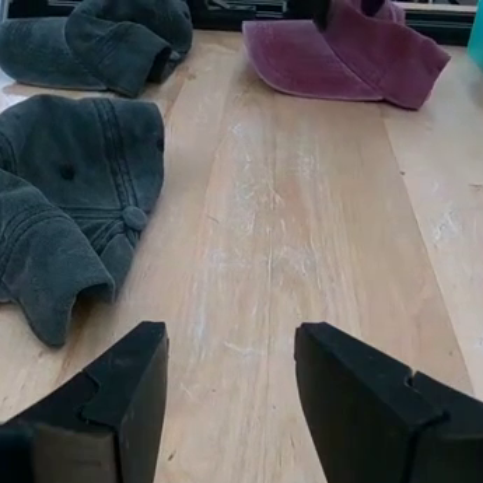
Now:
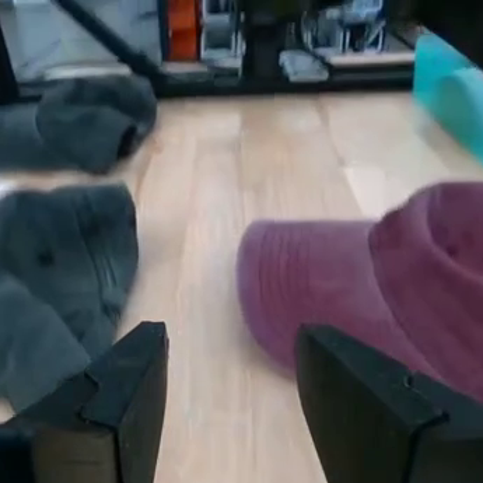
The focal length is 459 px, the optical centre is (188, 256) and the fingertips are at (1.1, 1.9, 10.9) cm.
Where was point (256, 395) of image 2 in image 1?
[274, 329]
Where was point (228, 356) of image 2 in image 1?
[248, 287]
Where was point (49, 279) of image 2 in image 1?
[69, 191]
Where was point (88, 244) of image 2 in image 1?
[112, 161]
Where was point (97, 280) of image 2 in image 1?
[118, 199]
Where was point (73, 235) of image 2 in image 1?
[97, 150]
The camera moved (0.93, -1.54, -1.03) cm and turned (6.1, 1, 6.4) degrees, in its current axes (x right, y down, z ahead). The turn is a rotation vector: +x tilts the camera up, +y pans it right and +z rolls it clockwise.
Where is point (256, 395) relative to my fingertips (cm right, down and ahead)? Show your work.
In image 1: (274, 329)
Lens distortion: small
With the camera's turn undone = (274, 329) rotated by (-6.1, -1, -6.4) degrees = (278, 370)
Shift in y = 370 − 395 = -25 px
Pixels from centre = 370 − 256 = 114 px
Depth = (focal length × move down − pixels from centre × move ahead) / shift = (459 × (-1.54) − 114 × (-1.03)) / (-25) = (-706.86 − (-117.42)) / (-25) = -589.44 / (-25) = 23.6 cm
Right of the camera = (x − centre x) × depth / focal length = (256 − 188) × 23.6 / 459 = 3.5 cm
Down from the camera = (y − centre y) × depth / focal length = (395 − 256) × 23.6 / 459 = 7.1 cm
From the fingertips = (right, down, depth) − fingertips = (3.5, 7.1, 23.6) − (1.1, 1.9, 10.9) = (2.4, 5.2, 12.7) cm
Would closing now pinch that exact spot? no
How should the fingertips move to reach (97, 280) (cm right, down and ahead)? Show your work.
In image 1: (118, 199)
Lens distortion: small
With the camera's turn undone = (118, 199) rotated by (-6.1, -1, -6.4) degrees = (107, 257)
Shift in y = 257 − 280 = -23 px
Pixels from centre = 257 − 256 = 1 px
Depth = (focal length × move down − pixels from centre × move ahead) / shift = (459 × (-1.54) − 1 × (-1.03)) / (-23) = (-706.86 − (-1.03)) / (-23) = -705.83 / (-23) = 30.7 cm
Right of the camera = (x − centre x) × depth / focal length = (97 − 188) × 30.7 / 459 = -6.1 cm
Down from the camera = (y − centre y) × depth / focal length = (280 − 256) × 30.7 / 459 = 1.6 cm
From the fingertips = (right, down, depth) − fingertips = (-6.1, 1.6, 30.7) − (1.1, 1.9, 10.9) = (-7.2, -0.3, 19.8) cm
Would closing now pinch that exact spot? no
